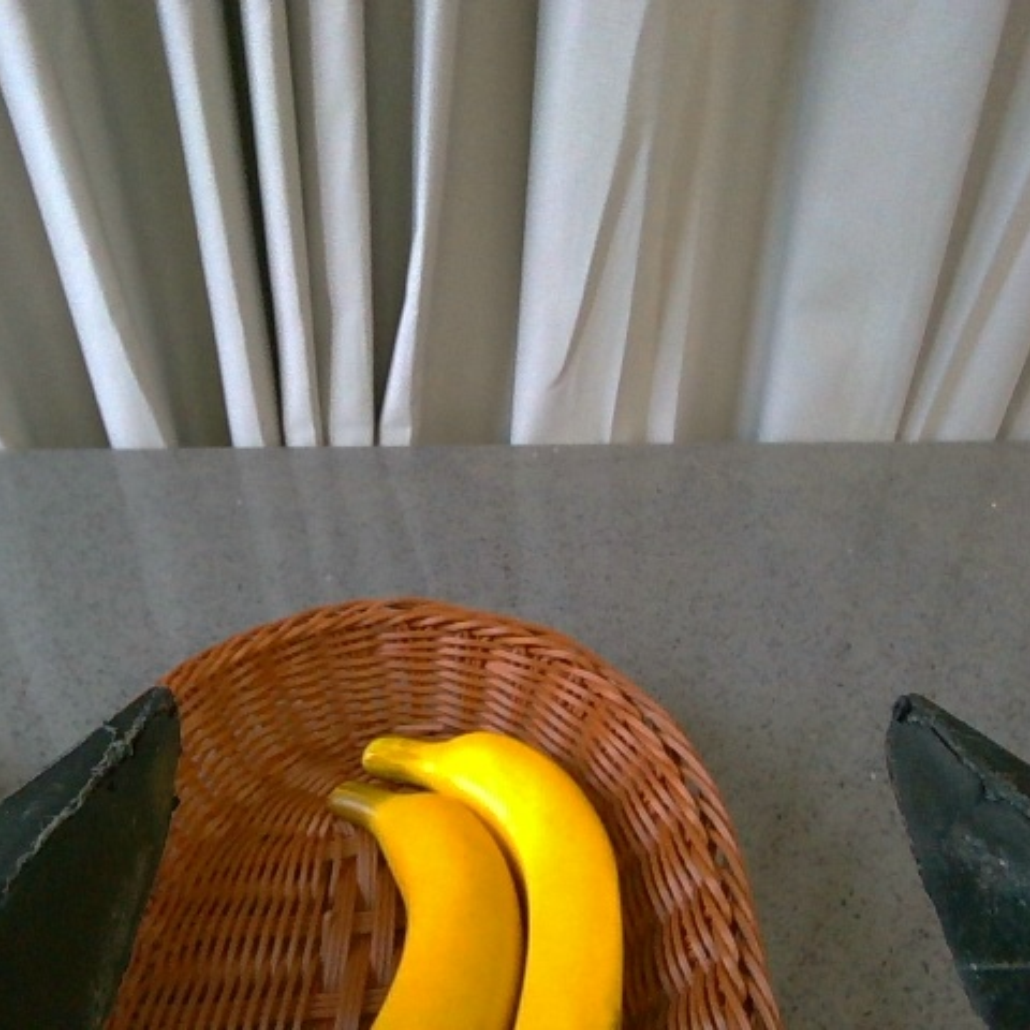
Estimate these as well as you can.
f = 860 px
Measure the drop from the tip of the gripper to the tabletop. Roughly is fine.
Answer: 232 millimeters
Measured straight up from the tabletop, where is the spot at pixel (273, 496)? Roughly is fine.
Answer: 0 millimeters
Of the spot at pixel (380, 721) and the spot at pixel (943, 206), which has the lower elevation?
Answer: the spot at pixel (380, 721)
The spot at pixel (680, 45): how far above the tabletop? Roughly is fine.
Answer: 266 millimeters
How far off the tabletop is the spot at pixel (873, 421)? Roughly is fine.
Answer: 23 millimeters
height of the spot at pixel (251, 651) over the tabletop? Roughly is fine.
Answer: 64 millimeters
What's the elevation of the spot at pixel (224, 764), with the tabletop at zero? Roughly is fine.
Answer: 31 millimeters
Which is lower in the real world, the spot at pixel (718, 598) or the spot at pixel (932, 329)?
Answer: the spot at pixel (718, 598)
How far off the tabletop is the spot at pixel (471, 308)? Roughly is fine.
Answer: 102 millimeters
